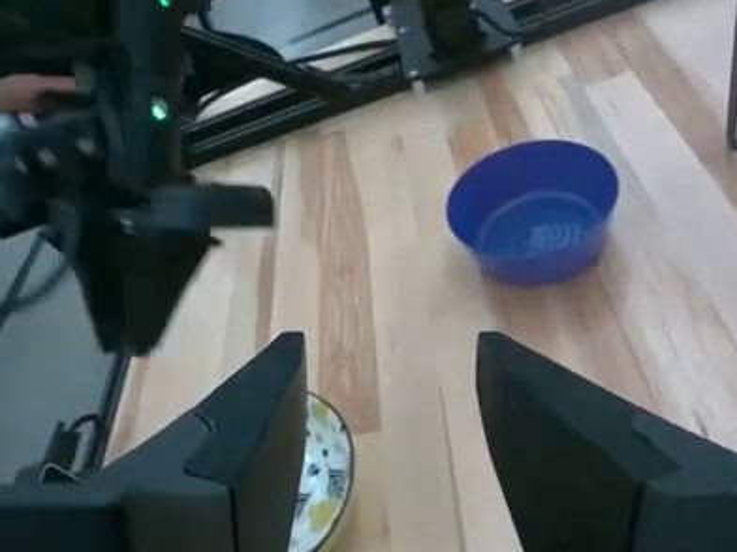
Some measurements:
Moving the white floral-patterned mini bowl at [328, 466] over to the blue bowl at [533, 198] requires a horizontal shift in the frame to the right.
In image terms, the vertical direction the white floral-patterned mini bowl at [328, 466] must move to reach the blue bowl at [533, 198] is up.
